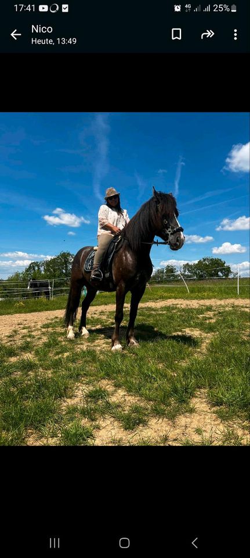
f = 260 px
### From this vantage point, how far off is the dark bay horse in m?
~3.54 m

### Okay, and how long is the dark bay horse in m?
~2.36 m

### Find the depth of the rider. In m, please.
~3.87 m

